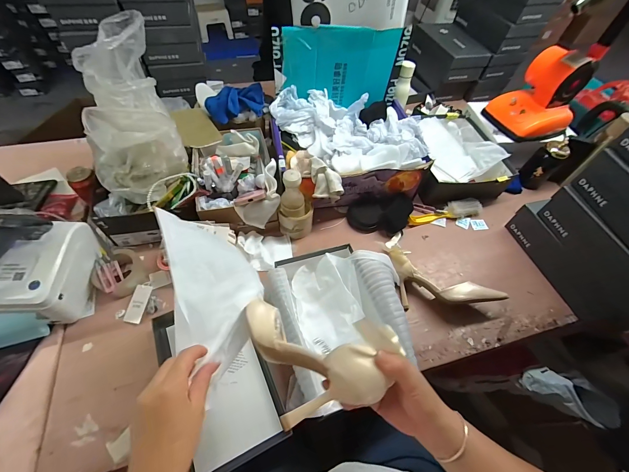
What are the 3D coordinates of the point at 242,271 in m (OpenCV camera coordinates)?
(-0.115, 0.056, 0.452)

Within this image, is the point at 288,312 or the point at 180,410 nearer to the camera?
the point at 180,410

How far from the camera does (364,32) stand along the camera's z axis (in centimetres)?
69.5

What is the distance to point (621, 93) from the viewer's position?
830 mm

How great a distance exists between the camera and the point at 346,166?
28.20 inches

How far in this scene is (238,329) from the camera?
0.400 m

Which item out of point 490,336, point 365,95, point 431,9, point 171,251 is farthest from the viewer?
point 431,9

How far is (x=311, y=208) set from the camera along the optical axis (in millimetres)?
715

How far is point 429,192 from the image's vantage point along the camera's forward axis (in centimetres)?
81.7

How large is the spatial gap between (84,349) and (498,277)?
990mm

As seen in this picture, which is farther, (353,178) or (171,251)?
(353,178)

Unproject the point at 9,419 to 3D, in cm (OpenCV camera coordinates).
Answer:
(-52.7, 31.7, 49.1)

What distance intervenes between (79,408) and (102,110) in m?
0.577

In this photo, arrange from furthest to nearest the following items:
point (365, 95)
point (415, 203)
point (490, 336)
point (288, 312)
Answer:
point (415, 203), point (365, 95), point (490, 336), point (288, 312)

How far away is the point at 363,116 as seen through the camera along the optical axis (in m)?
0.779

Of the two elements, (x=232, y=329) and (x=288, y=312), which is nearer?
(x=232, y=329)

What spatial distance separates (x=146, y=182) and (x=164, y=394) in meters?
0.524

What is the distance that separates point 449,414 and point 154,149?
26.94 inches

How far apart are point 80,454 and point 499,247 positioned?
101.3 cm

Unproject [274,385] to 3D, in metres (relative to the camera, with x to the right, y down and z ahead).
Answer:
(-0.075, 0.281, 0.532)

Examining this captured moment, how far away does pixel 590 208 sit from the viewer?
612 mm

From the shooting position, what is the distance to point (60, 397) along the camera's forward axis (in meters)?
0.520

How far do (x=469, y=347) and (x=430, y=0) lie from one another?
2.549m
